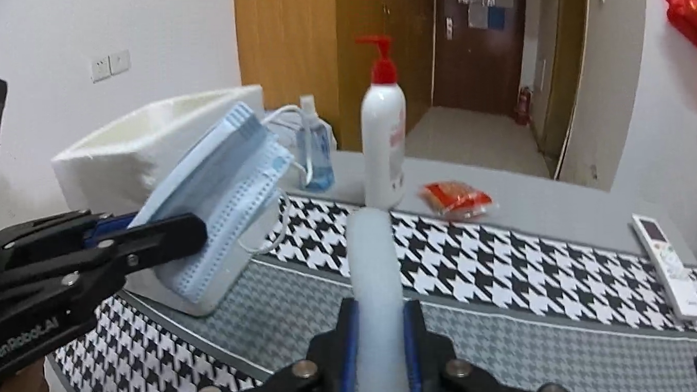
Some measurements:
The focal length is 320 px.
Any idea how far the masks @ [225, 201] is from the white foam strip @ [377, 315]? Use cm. 9
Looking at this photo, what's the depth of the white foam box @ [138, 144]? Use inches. 6
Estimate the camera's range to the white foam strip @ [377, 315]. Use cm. 12
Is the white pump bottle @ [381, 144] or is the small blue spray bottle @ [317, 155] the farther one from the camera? small blue spray bottle
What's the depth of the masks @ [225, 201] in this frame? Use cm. 14
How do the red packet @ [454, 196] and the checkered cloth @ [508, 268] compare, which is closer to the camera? checkered cloth
